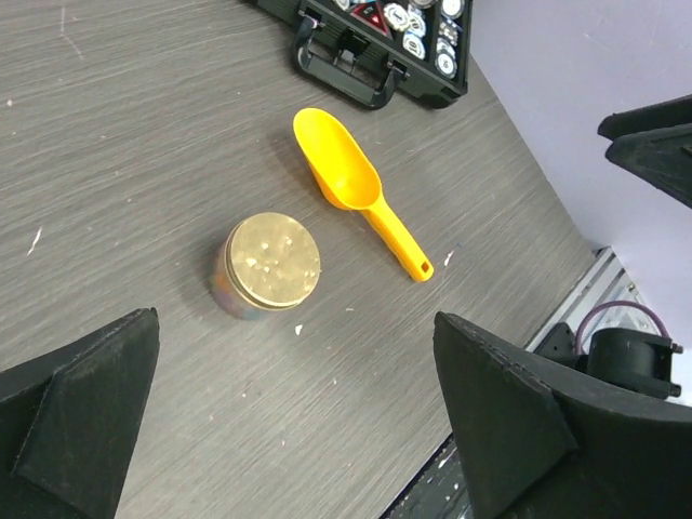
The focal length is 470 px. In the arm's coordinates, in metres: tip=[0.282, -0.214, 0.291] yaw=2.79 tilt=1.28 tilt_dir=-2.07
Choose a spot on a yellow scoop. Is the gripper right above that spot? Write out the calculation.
Yellow scoop: at (345, 173)
Going straight down, the gripper lands at: (147, 393)
Offset right in the image: about 0.172 m
Offset up in the image: about 0.231 m
Image right, in the arm's axes = (cos(yaw), sin(yaw)) = (cos(2.79), sin(2.79)) = (-0.939, 0.344)
Image up, in the arm's axes = (-sin(yaw), cos(yaw)) = (-0.344, -0.939)
Move = offset right * image right + offset up * image up = 0.172 * (-0.939, 0.344) + 0.231 * (-0.344, -0.939) = (-0.241, -0.158) m
Target = tip + move = (0.282, -0.214) + (-0.241, -0.158) = (0.041, -0.372) m
Length of the move = sqrt((-0.241)^2 + (-0.158)^2) = 0.288 m
Lined up (within 0.02 m)? 0.288 >= 0.02, so no
